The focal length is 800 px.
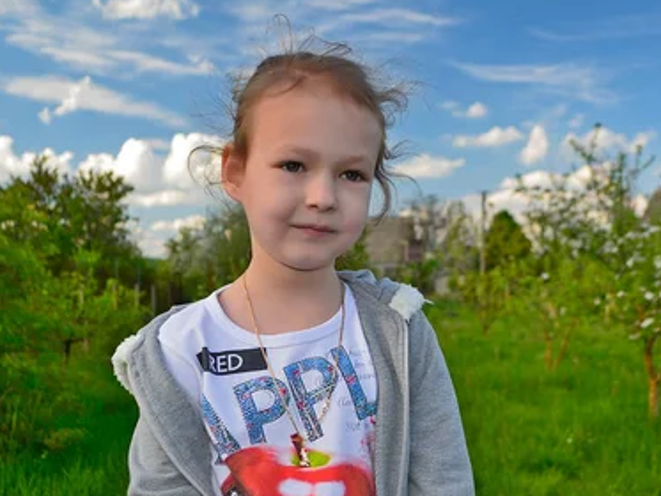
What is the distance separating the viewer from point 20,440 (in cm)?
343

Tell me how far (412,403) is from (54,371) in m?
2.82

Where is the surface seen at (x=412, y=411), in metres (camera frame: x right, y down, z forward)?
(0.12, 0.24, 1.14)

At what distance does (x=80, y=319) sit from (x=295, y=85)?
433 centimetres

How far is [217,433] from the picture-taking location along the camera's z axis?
108 cm

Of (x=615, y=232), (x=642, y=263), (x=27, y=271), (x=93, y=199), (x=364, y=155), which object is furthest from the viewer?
(x=93, y=199)

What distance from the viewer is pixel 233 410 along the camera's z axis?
108 cm

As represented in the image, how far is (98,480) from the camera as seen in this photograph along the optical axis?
9.94 feet

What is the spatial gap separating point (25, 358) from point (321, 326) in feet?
8.91

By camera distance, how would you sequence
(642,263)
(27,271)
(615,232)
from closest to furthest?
(27,271) → (642,263) → (615,232)

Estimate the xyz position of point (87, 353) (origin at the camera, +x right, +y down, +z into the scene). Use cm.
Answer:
(-168, 73, 549)

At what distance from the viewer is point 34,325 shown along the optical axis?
3433mm

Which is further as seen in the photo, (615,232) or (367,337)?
(615,232)

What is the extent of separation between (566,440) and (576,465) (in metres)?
0.33

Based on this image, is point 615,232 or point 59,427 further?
point 615,232

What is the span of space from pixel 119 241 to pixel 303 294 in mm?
8637

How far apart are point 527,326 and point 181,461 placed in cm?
610

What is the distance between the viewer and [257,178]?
1.06 meters

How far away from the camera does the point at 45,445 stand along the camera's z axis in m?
3.53

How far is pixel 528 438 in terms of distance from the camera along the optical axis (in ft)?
13.2

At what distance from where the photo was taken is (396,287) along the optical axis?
1222 millimetres

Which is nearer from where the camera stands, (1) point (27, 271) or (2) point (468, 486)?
(2) point (468, 486)

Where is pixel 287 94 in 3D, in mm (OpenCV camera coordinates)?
(-56, -201, 1056)
